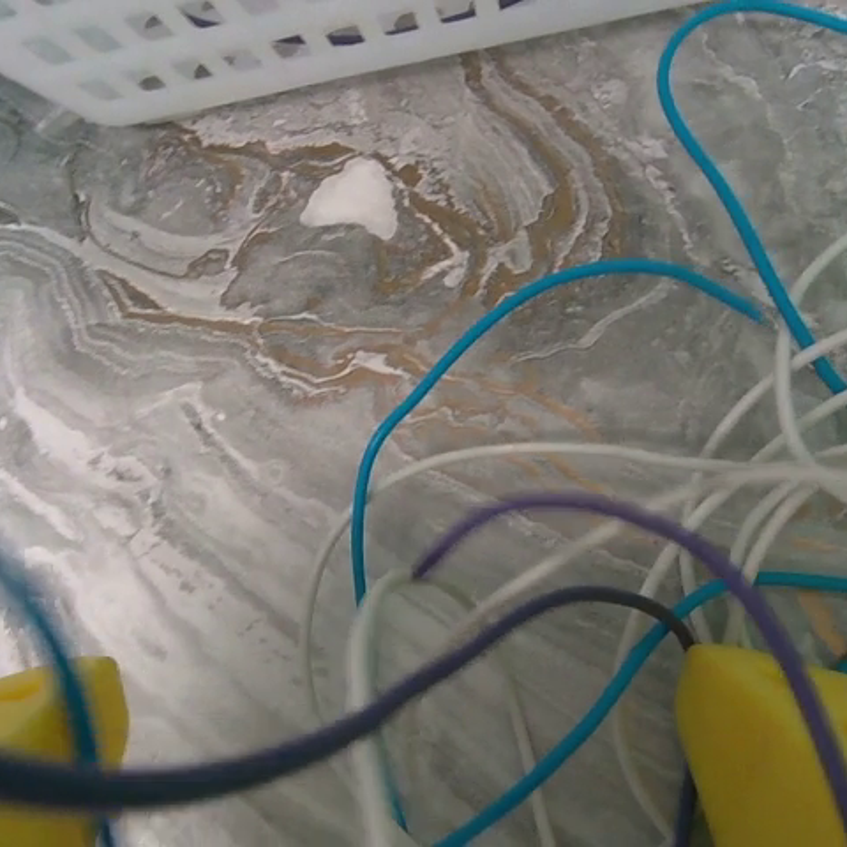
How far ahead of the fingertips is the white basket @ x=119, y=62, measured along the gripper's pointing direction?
3.6 inches

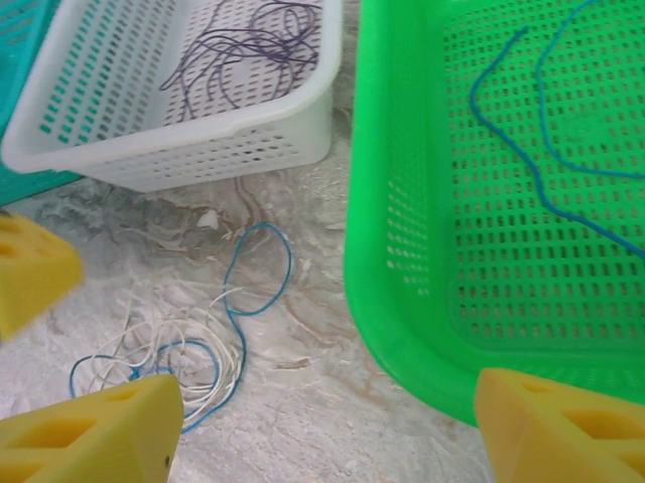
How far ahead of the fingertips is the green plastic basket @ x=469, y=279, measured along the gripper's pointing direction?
5.6 inches

